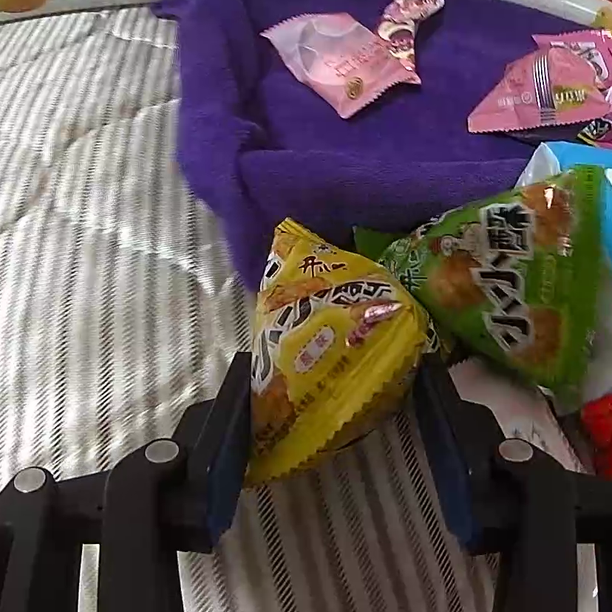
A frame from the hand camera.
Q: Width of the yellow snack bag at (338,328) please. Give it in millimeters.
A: 40 mm
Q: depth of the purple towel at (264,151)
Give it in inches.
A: 6.0 in
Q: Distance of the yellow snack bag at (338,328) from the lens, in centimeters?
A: 10.5 cm
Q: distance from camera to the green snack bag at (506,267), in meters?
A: 0.120 m
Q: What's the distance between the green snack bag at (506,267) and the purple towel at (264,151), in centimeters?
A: 8.7 cm
